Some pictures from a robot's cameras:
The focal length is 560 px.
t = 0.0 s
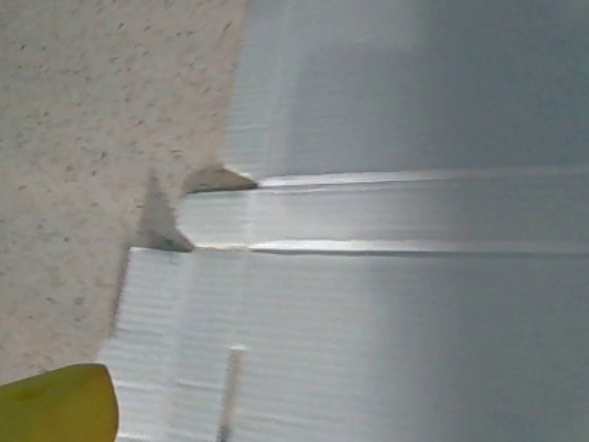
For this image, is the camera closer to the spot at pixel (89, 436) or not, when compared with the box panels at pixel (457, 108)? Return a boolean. True
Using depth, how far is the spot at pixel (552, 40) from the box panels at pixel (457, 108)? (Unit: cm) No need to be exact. 5
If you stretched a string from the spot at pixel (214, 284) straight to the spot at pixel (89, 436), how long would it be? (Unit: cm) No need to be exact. 18
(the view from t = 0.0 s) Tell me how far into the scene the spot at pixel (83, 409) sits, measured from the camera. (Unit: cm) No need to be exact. 9
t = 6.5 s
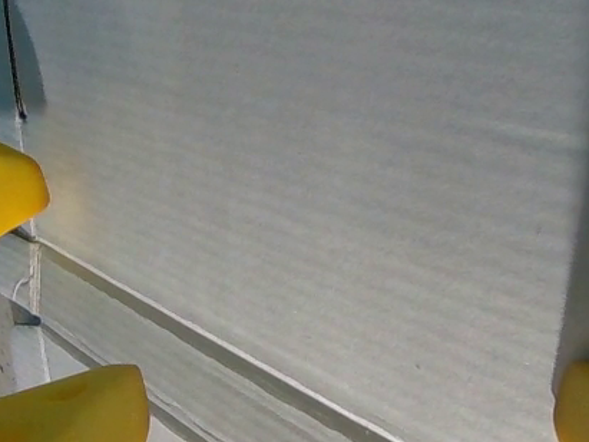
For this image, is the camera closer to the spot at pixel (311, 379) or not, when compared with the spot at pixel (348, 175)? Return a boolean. False
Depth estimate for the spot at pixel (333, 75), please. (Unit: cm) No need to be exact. 11
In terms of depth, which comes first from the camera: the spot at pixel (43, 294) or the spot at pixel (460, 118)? spot at pixel (460, 118)
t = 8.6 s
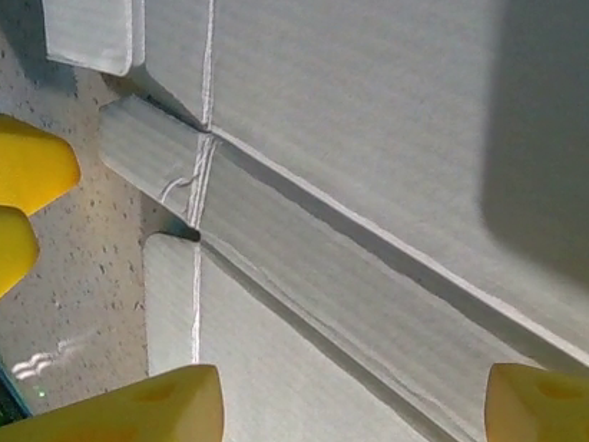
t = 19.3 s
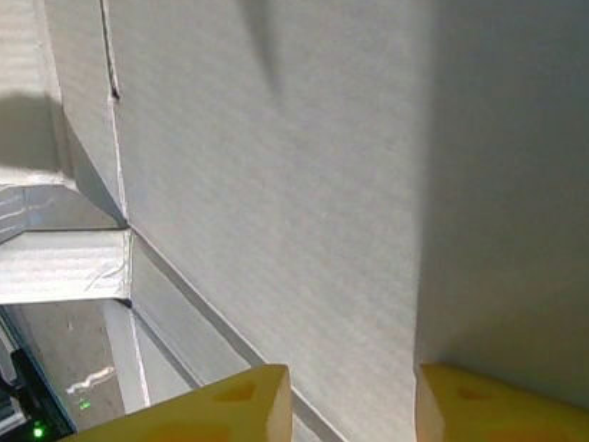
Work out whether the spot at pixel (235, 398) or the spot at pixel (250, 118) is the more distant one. spot at pixel (250, 118)
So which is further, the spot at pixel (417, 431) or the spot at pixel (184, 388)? spot at pixel (184, 388)
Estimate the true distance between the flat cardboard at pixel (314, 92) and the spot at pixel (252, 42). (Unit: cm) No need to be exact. 2
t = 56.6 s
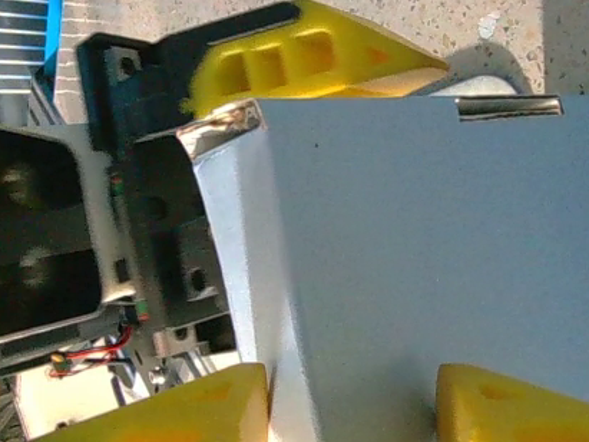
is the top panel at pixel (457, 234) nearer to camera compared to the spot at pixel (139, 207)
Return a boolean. True
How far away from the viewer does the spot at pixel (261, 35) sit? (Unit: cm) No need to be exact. 14
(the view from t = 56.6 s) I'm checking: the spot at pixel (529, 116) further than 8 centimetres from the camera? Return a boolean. True
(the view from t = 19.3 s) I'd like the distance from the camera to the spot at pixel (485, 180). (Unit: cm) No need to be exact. 7
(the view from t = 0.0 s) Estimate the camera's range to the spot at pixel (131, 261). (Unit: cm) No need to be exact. 30
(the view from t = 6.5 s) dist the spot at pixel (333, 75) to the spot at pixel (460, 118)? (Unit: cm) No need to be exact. 3
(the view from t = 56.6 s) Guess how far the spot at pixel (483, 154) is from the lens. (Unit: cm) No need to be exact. 11
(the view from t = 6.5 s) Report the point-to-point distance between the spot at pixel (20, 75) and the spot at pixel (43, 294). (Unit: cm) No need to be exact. 8
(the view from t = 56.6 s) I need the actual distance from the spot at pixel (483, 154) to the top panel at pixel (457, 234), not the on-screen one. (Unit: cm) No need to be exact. 2
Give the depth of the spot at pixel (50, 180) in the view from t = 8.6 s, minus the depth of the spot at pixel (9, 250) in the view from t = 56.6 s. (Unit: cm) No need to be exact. 7
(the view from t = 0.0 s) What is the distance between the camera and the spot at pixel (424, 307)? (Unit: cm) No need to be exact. 22
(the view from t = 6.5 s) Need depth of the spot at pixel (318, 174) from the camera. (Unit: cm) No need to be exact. 12
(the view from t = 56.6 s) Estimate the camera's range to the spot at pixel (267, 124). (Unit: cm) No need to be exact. 9
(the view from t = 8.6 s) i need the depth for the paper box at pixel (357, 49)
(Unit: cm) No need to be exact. 10
